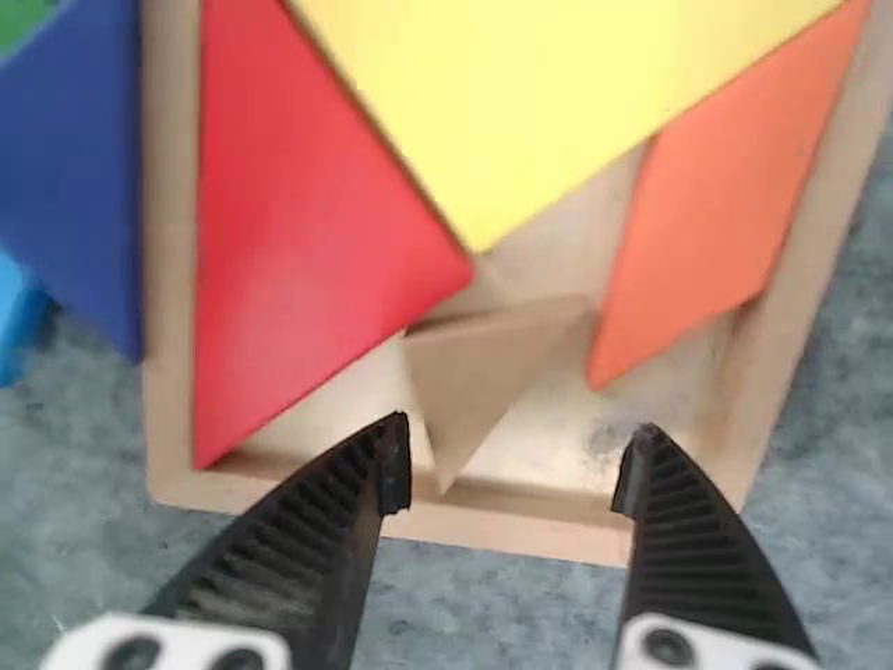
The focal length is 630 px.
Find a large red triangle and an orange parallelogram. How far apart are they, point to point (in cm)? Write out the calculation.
Large red triangle: pixel (309, 237), depth ≈ 12.4 cm
Orange parallelogram: pixel (712, 225), depth ≈ 11.6 cm
Gap across the image ≈ 7.5 cm
Depth gap = 12.4 − 11.6 = 0.8 cm
Straight-line distance = √(gap across the image² + depth gap²) = √(7.5² + 0.8²) = 7.5 cm
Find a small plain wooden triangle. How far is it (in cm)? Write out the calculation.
Position in the image: (482, 369)
Opposite edges: (429, 317), (517, 401)
Span in the image = √((517 − 429)² + (401 − 317)²) = 122 px
Actual span ≈ 2.5 cm
Depth = focal length × actual span / span in the image = 630 × 2.5 / 122 = 12.9 cm
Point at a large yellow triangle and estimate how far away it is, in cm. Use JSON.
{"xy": [558, 98], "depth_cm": 11.2}
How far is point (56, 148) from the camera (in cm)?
11.3
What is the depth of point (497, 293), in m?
0.13
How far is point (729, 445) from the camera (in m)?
0.13
